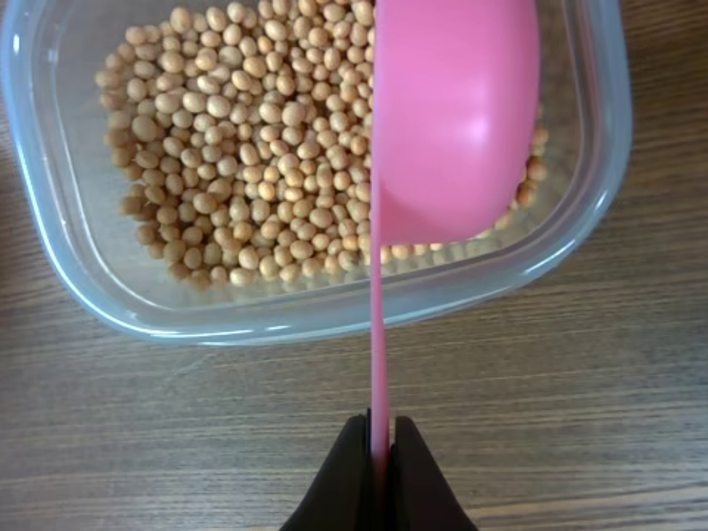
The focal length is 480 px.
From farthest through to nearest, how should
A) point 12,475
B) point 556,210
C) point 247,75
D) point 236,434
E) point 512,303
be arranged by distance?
point 12,475 → point 236,434 → point 512,303 → point 247,75 → point 556,210

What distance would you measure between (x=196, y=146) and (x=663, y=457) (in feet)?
0.698

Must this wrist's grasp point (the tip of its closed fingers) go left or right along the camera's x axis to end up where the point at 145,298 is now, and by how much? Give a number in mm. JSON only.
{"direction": "left", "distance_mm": 65}

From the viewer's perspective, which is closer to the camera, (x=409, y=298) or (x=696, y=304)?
(x=409, y=298)

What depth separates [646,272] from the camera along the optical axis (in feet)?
0.575

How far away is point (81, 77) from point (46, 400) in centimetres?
16.0

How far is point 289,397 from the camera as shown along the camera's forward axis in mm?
209

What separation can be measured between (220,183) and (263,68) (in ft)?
0.138

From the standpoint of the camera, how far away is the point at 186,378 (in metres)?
0.218

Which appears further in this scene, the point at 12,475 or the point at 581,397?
the point at 12,475

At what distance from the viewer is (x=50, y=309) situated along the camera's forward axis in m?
0.228

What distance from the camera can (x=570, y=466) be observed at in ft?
0.620

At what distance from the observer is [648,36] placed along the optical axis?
0.547 ft

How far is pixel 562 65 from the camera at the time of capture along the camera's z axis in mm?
124

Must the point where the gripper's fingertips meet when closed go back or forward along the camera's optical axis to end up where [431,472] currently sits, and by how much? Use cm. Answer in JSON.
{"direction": "back", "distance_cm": 2.5}

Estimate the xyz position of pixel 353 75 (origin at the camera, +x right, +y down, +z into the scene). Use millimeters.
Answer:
(0, -64, 160)

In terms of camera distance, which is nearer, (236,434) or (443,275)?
(443,275)

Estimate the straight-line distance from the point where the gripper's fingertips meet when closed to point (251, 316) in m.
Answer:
0.055

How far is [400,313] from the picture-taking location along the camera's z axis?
0.406ft

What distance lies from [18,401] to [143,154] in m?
0.155

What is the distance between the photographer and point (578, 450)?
0.615 feet

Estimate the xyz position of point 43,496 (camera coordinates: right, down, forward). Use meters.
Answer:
(-0.151, 0.113, 0.240)

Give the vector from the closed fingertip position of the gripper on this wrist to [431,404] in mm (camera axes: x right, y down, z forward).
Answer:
(27, 23, 103)

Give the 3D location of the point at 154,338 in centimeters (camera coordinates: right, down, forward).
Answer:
(-5.6, 2.0, 13.7)

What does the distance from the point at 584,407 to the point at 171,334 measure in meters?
0.156

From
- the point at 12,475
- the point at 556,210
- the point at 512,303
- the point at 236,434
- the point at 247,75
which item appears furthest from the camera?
the point at 12,475

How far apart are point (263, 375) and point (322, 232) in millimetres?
79
